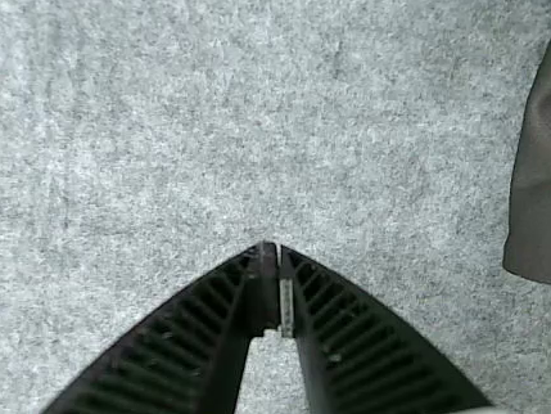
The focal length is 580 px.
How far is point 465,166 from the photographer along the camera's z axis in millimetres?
202

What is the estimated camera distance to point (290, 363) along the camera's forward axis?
0.789 ft

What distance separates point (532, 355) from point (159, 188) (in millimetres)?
161

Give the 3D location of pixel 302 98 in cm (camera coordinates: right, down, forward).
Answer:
(0.9, -3.6, 19.4)

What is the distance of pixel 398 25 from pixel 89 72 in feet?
0.34

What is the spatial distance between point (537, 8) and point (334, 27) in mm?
64

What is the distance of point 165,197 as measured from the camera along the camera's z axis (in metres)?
0.21

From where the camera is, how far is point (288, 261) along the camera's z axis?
0.13 m

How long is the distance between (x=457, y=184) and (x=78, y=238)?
0.14 meters

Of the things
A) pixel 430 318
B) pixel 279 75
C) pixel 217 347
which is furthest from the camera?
pixel 430 318

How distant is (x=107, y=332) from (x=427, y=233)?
0.13 meters

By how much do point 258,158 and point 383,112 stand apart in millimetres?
46

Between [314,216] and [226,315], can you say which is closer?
[226,315]

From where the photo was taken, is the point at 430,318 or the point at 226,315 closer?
the point at 226,315

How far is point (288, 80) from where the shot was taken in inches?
7.55

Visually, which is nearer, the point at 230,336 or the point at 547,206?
the point at 230,336

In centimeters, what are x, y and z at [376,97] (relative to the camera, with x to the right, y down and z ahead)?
(3.4, -3.7, 19.3)

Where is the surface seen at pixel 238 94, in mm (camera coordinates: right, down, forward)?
(-13, -38, 195)

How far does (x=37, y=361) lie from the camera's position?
0.25 meters

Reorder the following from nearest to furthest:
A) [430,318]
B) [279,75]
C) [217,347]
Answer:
[217,347] < [279,75] < [430,318]

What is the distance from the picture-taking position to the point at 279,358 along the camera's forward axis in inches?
9.43

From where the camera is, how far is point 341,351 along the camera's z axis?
3.82 inches

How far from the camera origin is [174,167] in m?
0.21
